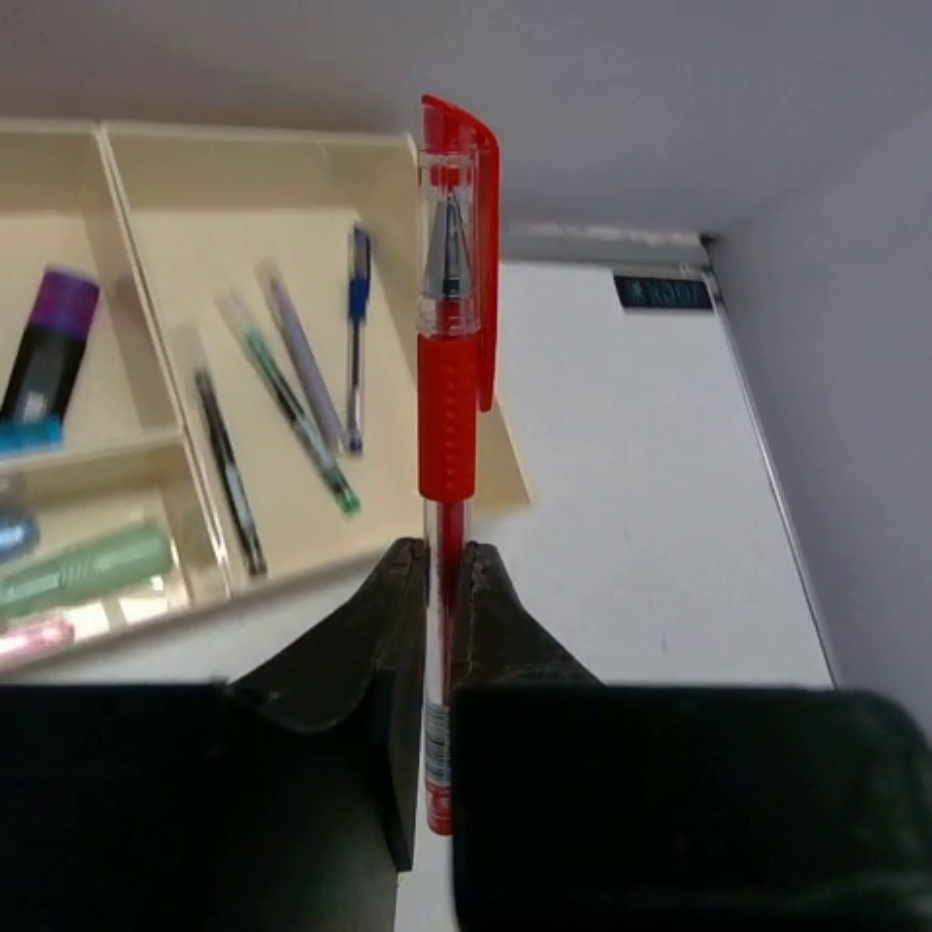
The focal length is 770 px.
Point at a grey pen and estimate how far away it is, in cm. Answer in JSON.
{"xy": [280, 301], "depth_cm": 44.4}
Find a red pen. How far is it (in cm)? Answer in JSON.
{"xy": [461, 166], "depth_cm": 11.5}
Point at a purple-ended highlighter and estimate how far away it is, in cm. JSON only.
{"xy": [59, 321], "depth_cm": 36.7}
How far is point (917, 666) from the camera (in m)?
0.608
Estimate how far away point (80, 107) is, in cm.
37.0
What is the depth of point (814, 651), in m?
0.611
